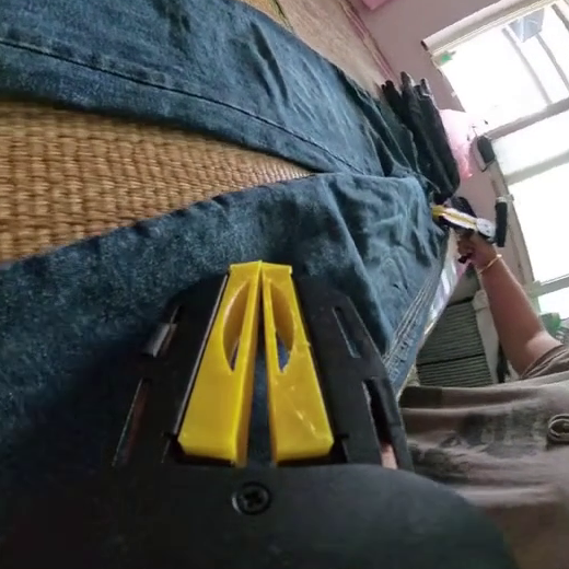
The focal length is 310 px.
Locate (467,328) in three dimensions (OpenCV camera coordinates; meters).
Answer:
(1.249, 0.315, 1.903)

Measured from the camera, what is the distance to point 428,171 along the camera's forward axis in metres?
1.039

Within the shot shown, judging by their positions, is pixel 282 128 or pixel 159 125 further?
pixel 282 128

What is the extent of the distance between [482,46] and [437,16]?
393mm

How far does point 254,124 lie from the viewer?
26.0cm

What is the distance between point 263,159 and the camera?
0.270m

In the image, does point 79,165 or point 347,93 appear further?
point 347,93

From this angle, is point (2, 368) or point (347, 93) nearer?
point (2, 368)

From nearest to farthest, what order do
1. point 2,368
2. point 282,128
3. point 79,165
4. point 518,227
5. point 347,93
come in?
point 2,368 < point 79,165 < point 282,128 < point 347,93 < point 518,227

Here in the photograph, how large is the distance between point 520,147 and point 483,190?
0.448m

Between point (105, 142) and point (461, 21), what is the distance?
2.620m

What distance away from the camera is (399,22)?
1721mm

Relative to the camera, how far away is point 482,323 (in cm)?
184.6

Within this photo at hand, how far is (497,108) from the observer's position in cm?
167.5

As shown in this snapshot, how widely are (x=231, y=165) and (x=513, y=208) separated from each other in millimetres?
2229

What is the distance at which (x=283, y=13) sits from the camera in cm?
50.0

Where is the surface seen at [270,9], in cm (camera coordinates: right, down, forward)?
(-1.6, -52.9, 45.0)

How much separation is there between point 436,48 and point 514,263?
1631mm

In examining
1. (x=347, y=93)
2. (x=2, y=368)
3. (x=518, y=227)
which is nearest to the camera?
(x=2, y=368)

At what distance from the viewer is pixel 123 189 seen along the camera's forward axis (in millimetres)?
157

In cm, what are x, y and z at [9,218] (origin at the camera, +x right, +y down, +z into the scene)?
(-12.7, -2.9, 10.5)

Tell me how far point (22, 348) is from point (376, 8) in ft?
9.354

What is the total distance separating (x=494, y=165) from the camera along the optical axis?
1723 millimetres
